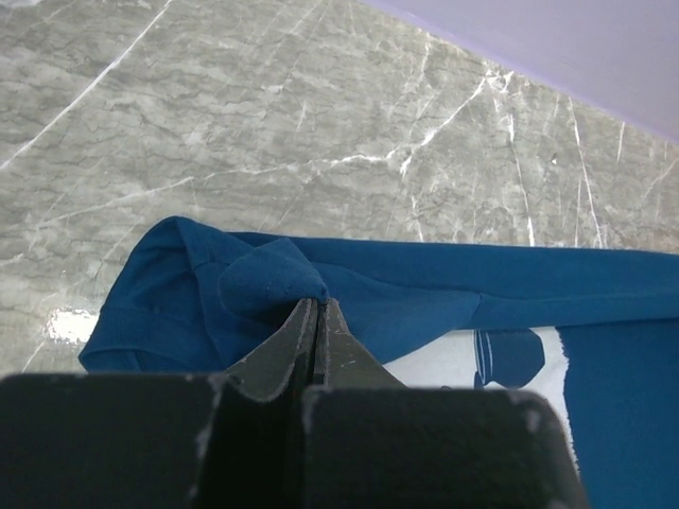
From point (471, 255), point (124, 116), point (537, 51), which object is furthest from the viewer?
point (537, 51)

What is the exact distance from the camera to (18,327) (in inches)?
8.71

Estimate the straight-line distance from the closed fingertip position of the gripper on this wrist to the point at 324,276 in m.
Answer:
0.127

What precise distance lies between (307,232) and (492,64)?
0.948 feet

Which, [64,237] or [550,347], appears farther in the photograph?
[550,347]

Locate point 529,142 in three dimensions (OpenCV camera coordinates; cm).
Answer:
(19.7, -11.7, 42.3)

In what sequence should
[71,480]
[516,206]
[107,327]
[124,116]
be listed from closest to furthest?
[71,480] < [107,327] < [124,116] < [516,206]

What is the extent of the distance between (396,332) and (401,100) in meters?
0.213

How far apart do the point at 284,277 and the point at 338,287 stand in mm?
103

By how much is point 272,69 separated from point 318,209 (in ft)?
0.387

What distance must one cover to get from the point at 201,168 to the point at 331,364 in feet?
0.758

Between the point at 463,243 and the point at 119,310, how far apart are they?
26.4 cm

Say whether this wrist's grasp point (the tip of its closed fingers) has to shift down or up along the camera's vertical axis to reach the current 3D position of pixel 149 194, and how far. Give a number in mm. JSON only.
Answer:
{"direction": "up", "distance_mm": 58}

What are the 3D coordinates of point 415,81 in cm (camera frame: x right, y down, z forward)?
(7.1, -16.2, 38.0)

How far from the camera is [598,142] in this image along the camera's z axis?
471 mm

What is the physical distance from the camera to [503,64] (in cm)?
43.5

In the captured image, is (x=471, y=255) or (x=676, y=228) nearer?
(x=471, y=255)

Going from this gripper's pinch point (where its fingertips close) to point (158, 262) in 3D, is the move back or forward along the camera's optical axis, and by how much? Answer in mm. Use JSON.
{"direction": "forward", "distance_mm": 97}

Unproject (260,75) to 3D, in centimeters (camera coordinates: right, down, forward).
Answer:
(-5.9, -13.9, 31.7)

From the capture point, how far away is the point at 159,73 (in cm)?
28.6

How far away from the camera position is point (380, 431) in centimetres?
3.1

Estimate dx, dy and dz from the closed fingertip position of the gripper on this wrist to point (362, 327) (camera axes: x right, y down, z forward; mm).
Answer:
(21, 26, 109)

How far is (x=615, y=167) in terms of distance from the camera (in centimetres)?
47.3

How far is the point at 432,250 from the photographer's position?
1.081 feet

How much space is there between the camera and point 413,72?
381 mm

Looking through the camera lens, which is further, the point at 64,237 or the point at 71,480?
the point at 64,237

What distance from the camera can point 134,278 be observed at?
0.240 m
